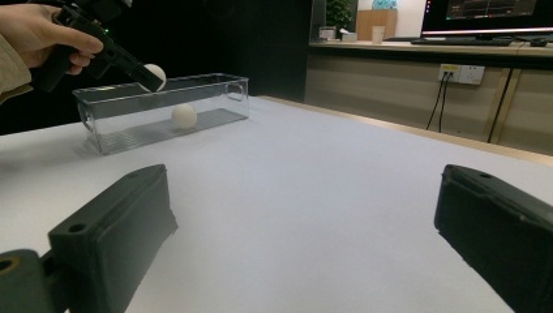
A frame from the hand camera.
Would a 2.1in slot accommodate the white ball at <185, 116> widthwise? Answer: yep
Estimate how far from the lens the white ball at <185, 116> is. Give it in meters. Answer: ~0.436m
